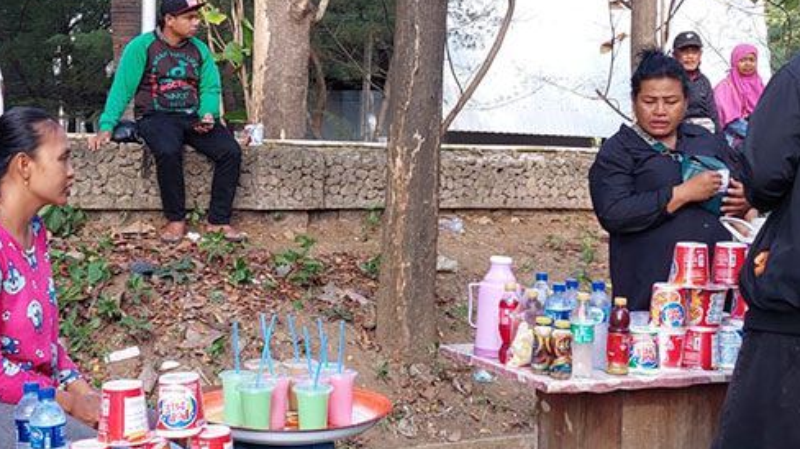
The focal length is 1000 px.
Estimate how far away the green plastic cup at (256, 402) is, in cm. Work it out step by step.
Edges: (257, 375), (251, 429)
Real size ≈ 17.4 cm
Size in pixels = sqrt((257 - 251)^2 + (429 - 375)^2) = 54 px
Distance from the camera = focal length * real size / size in pixels = 1000 * 17.4 / 54 = 322.2 cm
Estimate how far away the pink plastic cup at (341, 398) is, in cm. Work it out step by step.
Edges: (342, 369), (338, 428)
Real size ≈ 19.3 cm
Size in pixels = sqrt((342 - 338)^2 + (428 - 369)^2) = 59 px
Distance from the camera = focal length * real size / size in pixels = 1000 * 19.3 / 59 = 327.1 cm
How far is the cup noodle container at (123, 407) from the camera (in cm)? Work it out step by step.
Edges: (123, 379), (123, 444)
Real size ≈ 18.1 cm
Size in pixels = 444 - 379 = 65 px
Distance from the camera = focal length * real size / size in pixels = 1000 * 18.1 / 65 = 278.5 cm
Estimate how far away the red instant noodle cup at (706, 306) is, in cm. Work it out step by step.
Edges: (686, 303), (725, 303)
Real size ≈ 15.0 cm
Size in pixels = 725 - 686 = 39 px
Distance from the camera = focal length * real size / size in pixels = 1000 * 15.0 / 39 = 384.6 cm
